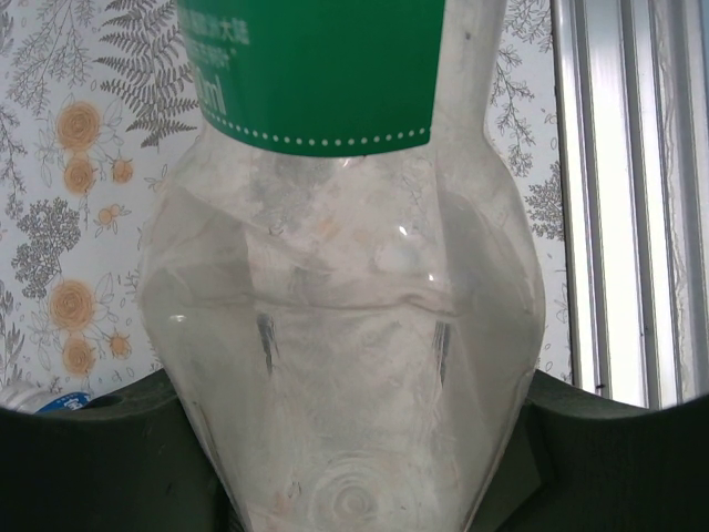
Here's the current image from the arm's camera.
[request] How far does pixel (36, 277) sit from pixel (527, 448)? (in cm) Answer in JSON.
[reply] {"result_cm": 40.8}
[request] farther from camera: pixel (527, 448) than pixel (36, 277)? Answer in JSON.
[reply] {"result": false}
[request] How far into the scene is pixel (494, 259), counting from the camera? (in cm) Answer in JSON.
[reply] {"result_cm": 29.5}
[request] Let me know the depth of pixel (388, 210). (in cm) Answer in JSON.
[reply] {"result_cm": 29.7}
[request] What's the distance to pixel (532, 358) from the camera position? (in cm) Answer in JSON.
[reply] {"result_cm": 29.3}
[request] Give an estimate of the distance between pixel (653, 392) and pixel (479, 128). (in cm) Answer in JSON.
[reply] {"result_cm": 21.3}
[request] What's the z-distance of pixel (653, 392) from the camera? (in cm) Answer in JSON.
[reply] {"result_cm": 28.2}
